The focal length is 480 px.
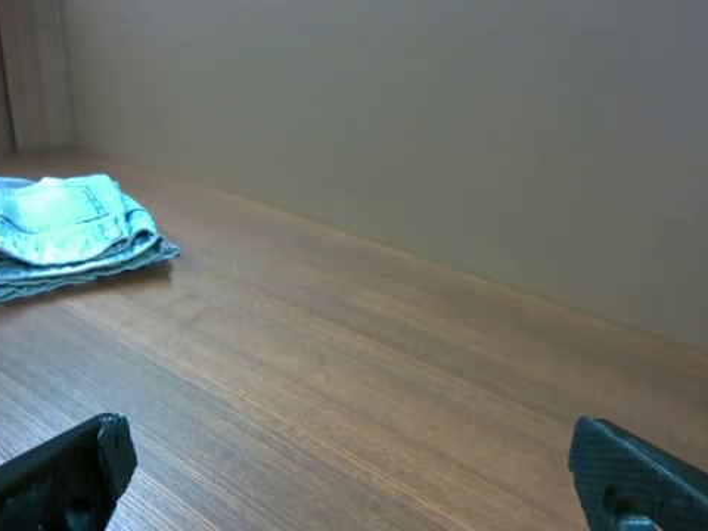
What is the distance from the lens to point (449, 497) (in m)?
0.315

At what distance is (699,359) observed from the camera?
1.709 feet

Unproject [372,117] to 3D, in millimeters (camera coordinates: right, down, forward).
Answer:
(24, -198, 637)

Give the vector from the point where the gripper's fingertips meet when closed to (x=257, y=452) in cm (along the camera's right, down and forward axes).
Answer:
(-6.6, 9.3, 23.2)

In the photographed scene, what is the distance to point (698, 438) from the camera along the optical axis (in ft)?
1.320

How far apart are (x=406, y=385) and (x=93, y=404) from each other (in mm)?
244

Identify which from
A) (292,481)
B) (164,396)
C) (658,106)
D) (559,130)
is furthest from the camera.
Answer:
(559,130)

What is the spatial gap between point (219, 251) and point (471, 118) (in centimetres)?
35.2

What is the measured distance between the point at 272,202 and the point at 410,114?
277 millimetres

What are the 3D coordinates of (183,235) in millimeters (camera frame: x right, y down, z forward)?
(-226, -40, 633)

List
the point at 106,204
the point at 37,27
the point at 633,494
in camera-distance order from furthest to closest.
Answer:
1. the point at 37,27
2. the point at 106,204
3. the point at 633,494

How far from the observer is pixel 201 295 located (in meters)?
0.502

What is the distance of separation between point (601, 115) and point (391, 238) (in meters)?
0.301

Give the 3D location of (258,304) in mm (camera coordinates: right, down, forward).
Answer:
(-100, 41, 503)

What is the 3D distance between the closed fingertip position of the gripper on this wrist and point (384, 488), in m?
0.246

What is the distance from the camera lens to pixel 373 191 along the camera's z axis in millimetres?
674

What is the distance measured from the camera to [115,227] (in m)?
0.513

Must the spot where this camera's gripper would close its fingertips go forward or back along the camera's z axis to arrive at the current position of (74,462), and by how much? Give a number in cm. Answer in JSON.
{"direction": "back", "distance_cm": 1.7}

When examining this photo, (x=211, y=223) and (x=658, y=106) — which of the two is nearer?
(x=658, y=106)

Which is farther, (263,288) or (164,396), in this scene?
(263,288)

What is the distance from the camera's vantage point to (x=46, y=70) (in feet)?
2.901

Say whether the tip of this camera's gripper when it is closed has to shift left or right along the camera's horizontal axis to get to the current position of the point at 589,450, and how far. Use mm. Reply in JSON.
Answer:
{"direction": "right", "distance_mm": 45}

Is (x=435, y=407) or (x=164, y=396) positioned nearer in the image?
(x=164, y=396)

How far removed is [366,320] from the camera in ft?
1.645

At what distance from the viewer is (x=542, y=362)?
477mm

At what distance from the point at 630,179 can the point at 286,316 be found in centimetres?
39.6

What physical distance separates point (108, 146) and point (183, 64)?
278 millimetres
